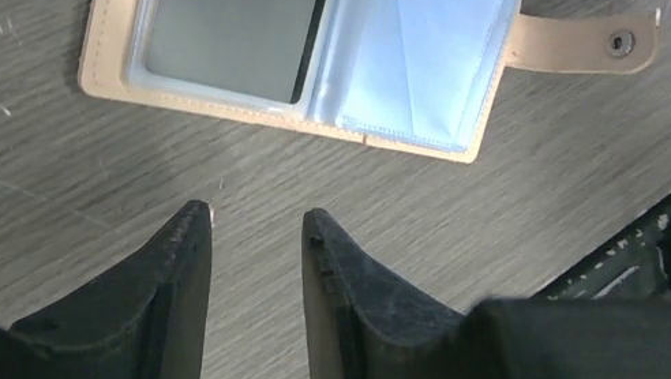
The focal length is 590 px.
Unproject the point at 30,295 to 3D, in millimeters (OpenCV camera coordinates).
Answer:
(-91, 32, 168)

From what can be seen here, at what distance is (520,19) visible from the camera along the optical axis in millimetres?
240

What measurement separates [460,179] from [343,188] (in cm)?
5.7

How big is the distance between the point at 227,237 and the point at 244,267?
0.014 meters

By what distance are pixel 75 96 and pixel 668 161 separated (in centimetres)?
29.4

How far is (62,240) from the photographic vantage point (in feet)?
0.553

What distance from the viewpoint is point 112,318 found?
74 mm

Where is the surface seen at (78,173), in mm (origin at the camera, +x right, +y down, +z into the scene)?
(-76, -4, 166)

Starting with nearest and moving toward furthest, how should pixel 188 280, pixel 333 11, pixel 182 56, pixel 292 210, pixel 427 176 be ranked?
pixel 188 280 → pixel 182 56 → pixel 333 11 → pixel 292 210 → pixel 427 176

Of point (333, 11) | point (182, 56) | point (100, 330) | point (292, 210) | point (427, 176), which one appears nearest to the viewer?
point (100, 330)

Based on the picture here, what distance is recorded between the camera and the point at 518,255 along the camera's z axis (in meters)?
0.280

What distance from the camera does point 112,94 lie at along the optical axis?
161 mm

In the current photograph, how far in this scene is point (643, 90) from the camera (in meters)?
0.297

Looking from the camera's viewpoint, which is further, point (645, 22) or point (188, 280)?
point (645, 22)

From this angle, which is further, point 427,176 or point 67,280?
point 427,176

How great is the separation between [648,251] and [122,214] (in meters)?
0.280

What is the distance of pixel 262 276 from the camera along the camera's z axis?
0.688 feet

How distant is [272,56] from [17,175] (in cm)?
8.3

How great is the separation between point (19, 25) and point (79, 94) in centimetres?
2.5

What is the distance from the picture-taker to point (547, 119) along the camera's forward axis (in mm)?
267

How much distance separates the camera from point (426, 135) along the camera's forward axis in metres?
0.220

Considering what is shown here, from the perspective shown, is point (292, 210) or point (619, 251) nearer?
point (292, 210)

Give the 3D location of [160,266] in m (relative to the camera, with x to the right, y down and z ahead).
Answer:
(-0.029, 0.013, 0.097)
